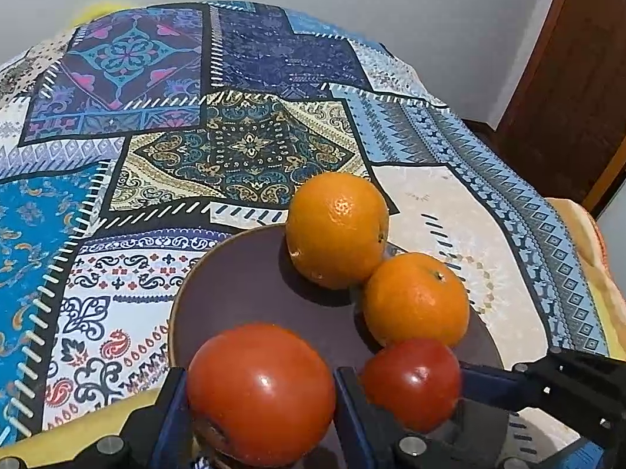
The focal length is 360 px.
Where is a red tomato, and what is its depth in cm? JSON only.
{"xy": [260, 392], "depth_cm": 9.2}
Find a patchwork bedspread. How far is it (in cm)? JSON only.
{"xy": [9, 264], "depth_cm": 20.3}
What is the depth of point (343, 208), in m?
0.18
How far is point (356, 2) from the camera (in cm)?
107.5
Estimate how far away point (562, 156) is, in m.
1.35
